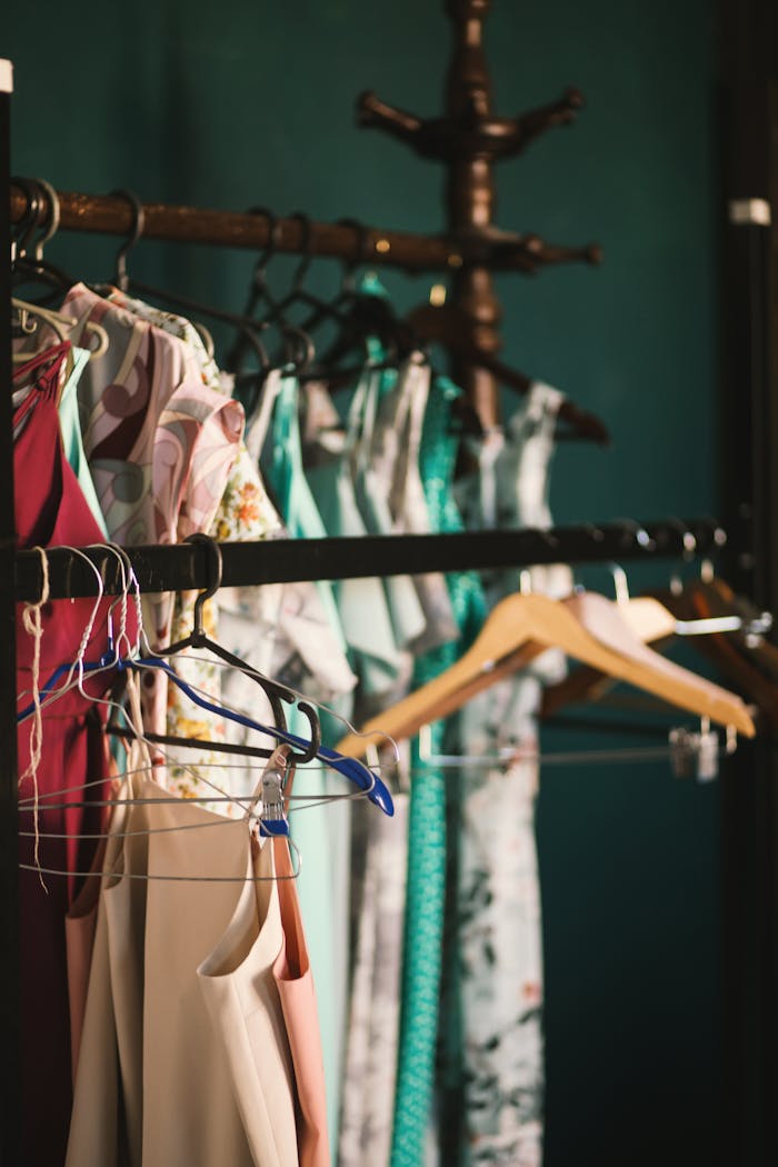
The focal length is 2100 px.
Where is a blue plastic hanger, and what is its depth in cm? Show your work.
Pixel: (277, 732)
Opposite edges: (120, 658), (394, 803)
Size in pixels = √((394 - 120)² + (803 - 658)²) = 310 px
Physical size ≈ 25.7 cm
Distance from the camera = focal length · physical size / size in pixels = 2100 · 25.7 / 310 = 174.1 cm
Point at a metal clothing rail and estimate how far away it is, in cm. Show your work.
Pixel: (359, 559)
Opposite edges: (16, 577), (721, 536)
Size in pixels = √((721 - 16)² + (577 - 536)²) = 706 px
Physical size ≈ 66.5 cm
Distance from the camera = focal length · physical size / size in pixels = 2100 · 66.5 / 706 = 197.8 cm
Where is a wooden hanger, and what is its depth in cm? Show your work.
Pixel: (527, 642)
Opposite edges: (338, 747), (734, 695)
Size in pixels = √((734 - 338)² + (747 - 695)²) = 399 px
Physical size ≈ 41.4 cm
Distance from the camera = focal length · physical size / size in pixels = 2100 · 41.4 / 399 = 217.9 cm
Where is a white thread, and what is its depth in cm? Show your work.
Pixel: (38, 720)
Opposite edges: (38, 547), (45, 890)
Size in pixels = √((45 - 38)² + (890 - 547)²) = 343 px
Physical size ≈ 28.6 cm
Distance from the camera = focal length · physical size / size in pixels = 2100 · 28.6 / 343 = 175.1 cm
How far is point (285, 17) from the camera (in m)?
2.665
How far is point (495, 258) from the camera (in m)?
2.407
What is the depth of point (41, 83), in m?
2.371
